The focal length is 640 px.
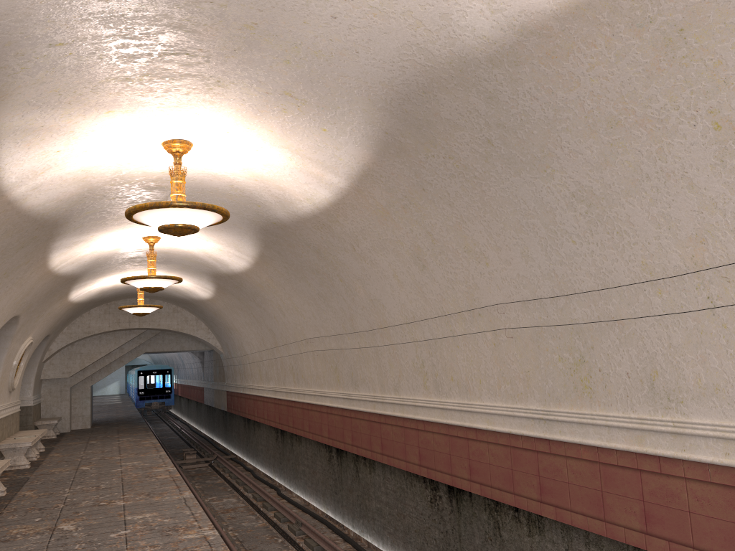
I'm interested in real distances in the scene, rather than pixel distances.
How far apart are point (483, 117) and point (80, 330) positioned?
57.4ft

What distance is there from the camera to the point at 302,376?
12.5 metres

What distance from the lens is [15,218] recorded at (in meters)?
6.90

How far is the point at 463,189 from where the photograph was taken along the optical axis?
5.35 meters

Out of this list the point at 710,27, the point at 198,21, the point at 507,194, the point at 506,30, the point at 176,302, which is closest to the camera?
the point at 710,27

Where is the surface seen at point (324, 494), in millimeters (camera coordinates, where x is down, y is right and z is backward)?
(4025, -797, -11683)

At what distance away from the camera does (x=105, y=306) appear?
19.3 m

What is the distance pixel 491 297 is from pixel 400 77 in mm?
2307

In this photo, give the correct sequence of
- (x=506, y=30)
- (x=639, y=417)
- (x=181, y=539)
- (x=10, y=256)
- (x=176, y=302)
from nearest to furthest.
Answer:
(x=506, y=30) < (x=639, y=417) < (x=181, y=539) < (x=10, y=256) < (x=176, y=302)

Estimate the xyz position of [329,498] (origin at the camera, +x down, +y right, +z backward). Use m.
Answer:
(4.01, -0.69, -11.41)

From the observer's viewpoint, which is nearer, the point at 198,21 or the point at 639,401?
the point at 198,21

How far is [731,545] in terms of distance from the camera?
152 inches

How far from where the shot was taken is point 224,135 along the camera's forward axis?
6.25m

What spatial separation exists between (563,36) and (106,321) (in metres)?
18.3

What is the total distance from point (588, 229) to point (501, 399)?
224 centimetres

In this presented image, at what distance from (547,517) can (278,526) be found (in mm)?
6649

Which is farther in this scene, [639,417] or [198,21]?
[639,417]

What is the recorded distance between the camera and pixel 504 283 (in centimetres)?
565

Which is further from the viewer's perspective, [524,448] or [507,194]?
[524,448]

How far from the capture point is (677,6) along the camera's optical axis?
9.98 ft

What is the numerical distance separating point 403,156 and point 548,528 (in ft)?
11.6

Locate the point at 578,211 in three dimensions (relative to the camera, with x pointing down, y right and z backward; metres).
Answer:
(-0.45, 1.49, -4.49)

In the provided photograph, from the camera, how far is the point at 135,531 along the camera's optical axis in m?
7.01
